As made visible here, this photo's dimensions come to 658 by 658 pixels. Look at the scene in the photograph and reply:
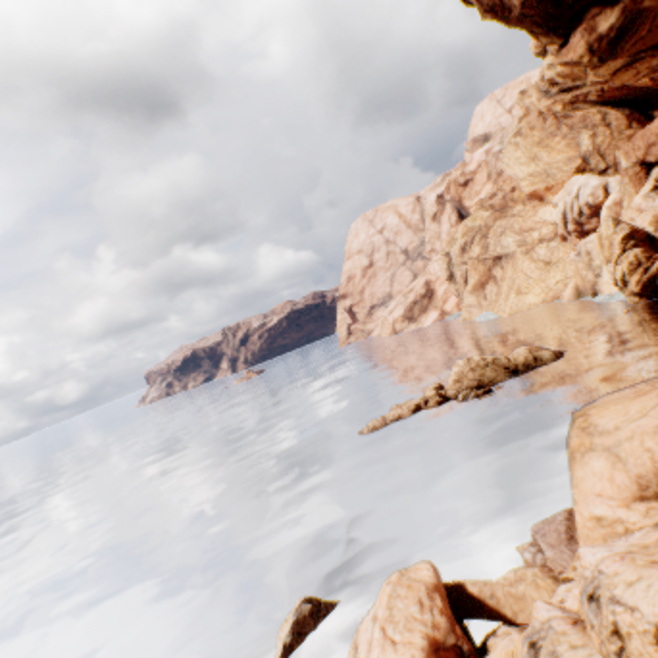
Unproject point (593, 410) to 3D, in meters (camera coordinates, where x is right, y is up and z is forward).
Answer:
(4.23, -1.32, 9.85)

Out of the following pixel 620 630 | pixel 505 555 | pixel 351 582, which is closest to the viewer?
pixel 620 630

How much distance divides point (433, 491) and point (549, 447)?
625 cm

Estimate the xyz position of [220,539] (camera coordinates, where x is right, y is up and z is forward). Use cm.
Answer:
(-663, -1287, 3731)

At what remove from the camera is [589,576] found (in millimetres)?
7713

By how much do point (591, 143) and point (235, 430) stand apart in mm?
57619

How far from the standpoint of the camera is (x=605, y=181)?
243 ft

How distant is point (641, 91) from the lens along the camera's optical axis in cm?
7068

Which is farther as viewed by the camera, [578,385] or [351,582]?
[578,385]

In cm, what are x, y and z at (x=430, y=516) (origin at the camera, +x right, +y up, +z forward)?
(469, -878, 2860)

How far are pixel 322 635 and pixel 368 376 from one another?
57929mm

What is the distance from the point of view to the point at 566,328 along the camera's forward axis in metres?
59.5

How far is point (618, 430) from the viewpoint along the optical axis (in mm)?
8828

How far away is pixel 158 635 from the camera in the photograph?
27372 mm

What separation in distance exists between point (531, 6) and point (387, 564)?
29.5m

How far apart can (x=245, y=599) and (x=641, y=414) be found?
2329 cm

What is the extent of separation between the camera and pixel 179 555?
37.5m

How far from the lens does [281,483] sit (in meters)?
44.3

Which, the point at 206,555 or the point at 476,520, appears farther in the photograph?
the point at 206,555

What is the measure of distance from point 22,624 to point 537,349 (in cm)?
4103

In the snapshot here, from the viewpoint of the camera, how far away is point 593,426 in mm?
9476

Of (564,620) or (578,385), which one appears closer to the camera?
(564,620)

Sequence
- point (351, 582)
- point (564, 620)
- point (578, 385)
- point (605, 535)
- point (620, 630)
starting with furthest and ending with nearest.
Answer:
point (578, 385) > point (351, 582) > point (605, 535) > point (564, 620) > point (620, 630)
